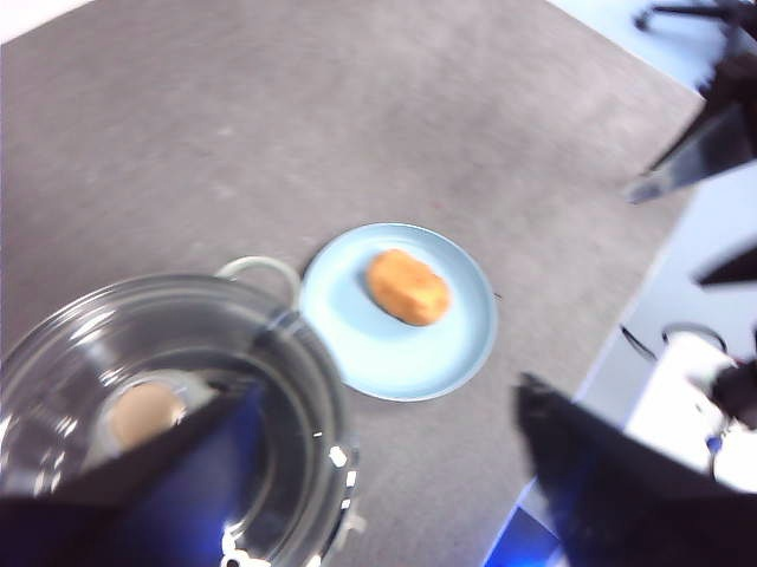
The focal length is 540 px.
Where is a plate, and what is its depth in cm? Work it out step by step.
Pixel: (390, 359)
Edges: (353, 229), (452, 390)
Size in pixels = √((452 − 353)² + (390 − 229)²) = 189 px
Actual size ≈ 20.5 cm
Depth = focal length × actual size / size in pixels = 540 × 20.5 / 189 = 58.6 cm
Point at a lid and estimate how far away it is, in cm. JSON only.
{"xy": [137, 353], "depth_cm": 40.9}
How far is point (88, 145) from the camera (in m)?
0.610
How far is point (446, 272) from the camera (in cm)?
60.2
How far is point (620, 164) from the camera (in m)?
0.728
